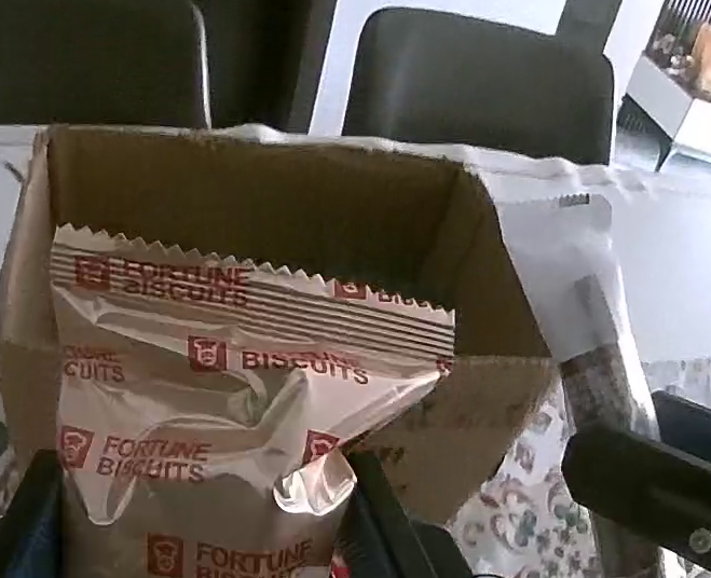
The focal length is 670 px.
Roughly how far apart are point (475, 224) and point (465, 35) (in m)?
0.441

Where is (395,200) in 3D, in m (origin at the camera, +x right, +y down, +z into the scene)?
(0.023, -0.050, 0.374)

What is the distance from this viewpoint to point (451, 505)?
345mm

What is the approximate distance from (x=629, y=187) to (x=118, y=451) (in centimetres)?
78.1

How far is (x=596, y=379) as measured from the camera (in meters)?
0.138

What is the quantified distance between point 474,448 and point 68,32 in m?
0.496

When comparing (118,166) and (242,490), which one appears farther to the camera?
(118,166)

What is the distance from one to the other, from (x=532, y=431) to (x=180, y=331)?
39.1 cm

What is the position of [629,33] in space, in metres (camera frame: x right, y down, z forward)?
(1.310, -1.138, 2.712)

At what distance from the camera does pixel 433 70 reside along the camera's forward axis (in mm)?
707

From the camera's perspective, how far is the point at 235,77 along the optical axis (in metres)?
1.695

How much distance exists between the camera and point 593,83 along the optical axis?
78.8 cm

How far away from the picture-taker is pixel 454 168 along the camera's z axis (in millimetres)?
369

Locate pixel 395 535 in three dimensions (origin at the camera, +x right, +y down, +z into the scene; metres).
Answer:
(0.007, 0.036, 0.093)

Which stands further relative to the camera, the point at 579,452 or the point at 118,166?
the point at 118,166

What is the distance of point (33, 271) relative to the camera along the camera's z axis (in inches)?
10.17

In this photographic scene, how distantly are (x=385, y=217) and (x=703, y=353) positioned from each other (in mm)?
384

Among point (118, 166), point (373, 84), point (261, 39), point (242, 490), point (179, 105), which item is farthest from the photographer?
point (261, 39)

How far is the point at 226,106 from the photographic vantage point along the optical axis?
5.755 ft

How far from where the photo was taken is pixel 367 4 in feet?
4.604

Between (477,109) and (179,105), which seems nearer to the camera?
(179,105)

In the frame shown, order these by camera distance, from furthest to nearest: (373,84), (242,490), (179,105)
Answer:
(373,84) → (179,105) → (242,490)

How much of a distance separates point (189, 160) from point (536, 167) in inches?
19.41
